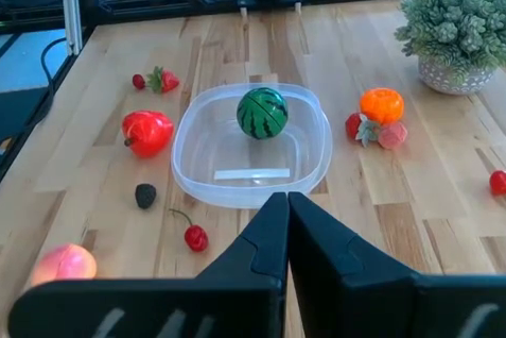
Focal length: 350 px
Which side of the pink peach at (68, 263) do I nudge, right or left, so it ends up closer to the middle of the image? Answer: left
The pink peach gets reached by a sideways scan starting at the image centre if the scan goes which way, right or left? Answer: left
